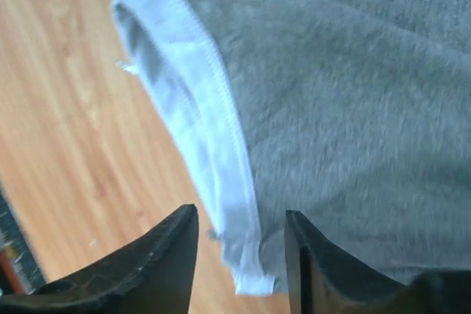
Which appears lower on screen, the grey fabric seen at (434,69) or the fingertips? the fingertips
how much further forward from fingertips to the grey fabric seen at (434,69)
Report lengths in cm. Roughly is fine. 5 centimeters
